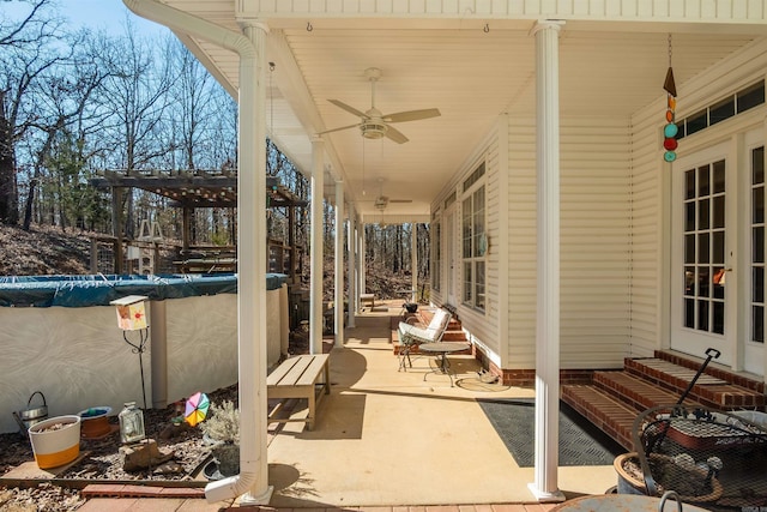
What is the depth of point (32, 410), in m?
3.424
